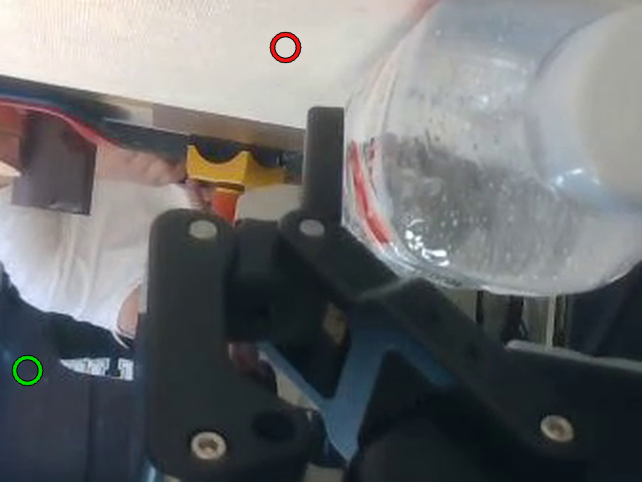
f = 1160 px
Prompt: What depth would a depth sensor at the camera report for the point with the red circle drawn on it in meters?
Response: Approximately 0.34 meters.

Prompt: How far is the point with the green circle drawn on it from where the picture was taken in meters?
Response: Estimated at 4.33 meters.

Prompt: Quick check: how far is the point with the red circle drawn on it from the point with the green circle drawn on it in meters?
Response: It's about 4.16 meters.

